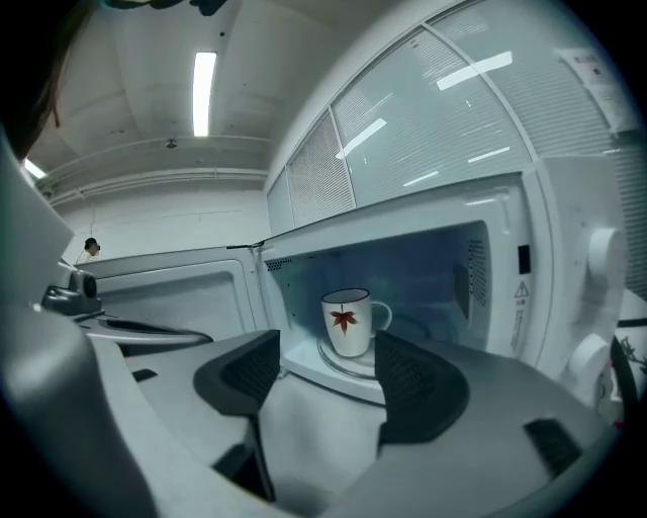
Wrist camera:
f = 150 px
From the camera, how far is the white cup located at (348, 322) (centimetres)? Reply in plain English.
About 19.8cm from the camera.
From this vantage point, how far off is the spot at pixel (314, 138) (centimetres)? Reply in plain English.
I'd say 138.1cm.
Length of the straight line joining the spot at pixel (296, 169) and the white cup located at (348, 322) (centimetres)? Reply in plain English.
About 201.5cm.
